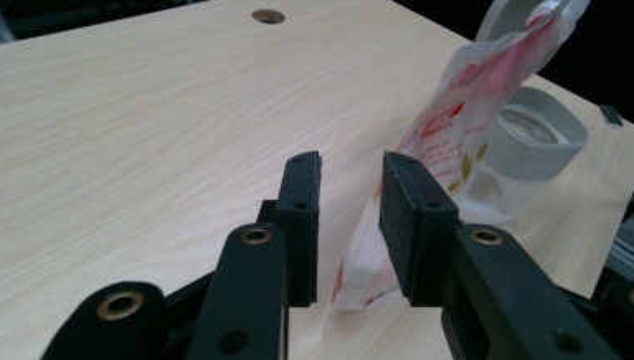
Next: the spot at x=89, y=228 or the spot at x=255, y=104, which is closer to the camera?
spot at x=89, y=228
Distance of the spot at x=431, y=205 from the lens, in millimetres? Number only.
83
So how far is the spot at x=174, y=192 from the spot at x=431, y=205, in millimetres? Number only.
263
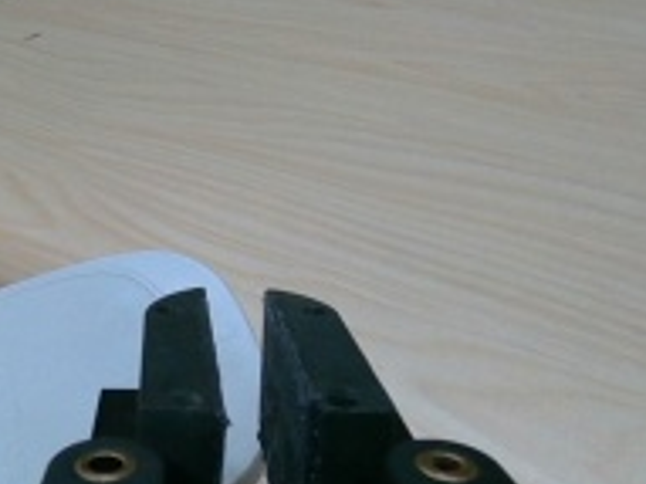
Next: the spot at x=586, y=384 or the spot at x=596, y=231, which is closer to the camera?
spot at x=586, y=384
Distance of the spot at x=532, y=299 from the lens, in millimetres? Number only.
293
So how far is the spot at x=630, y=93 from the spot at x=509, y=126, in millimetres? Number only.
57
